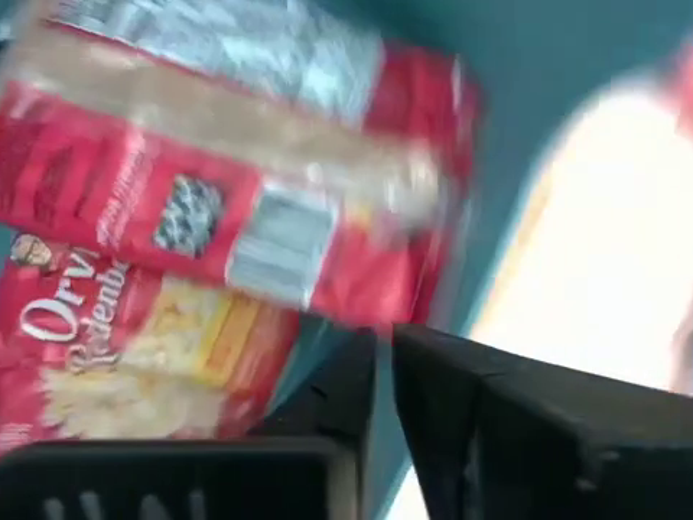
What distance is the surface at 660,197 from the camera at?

23.4 centimeters.

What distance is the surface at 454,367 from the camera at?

7.2 centimeters.

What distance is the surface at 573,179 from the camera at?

22.5 centimeters.

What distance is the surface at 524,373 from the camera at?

6.7 centimeters.

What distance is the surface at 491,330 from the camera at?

21.4 centimeters.

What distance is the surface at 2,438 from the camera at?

15.3 centimeters.

